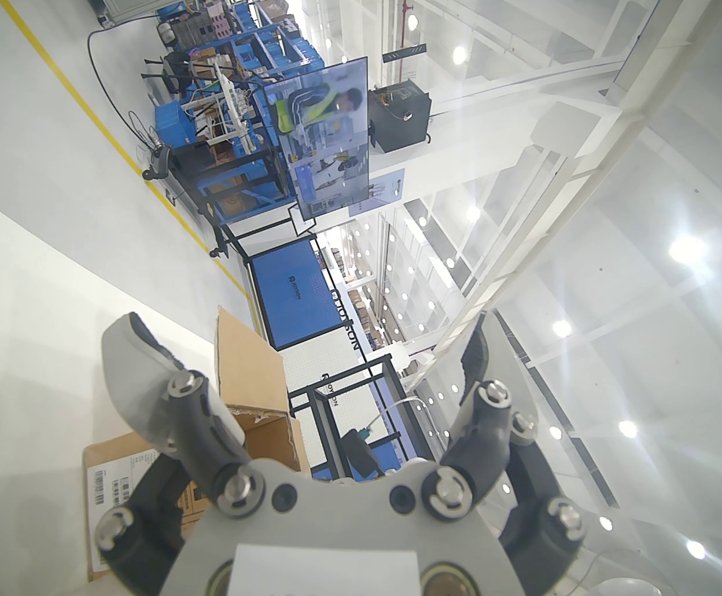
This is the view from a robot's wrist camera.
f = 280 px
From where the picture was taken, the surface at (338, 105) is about 225.3 cm away.
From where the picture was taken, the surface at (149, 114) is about 238.7 cm away.
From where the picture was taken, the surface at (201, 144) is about 223.7 cm away.
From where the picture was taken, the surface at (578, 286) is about 440.7 cm away.
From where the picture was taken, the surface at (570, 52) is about 316.4 cm away.
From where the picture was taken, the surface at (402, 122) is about 325.9 cm away.
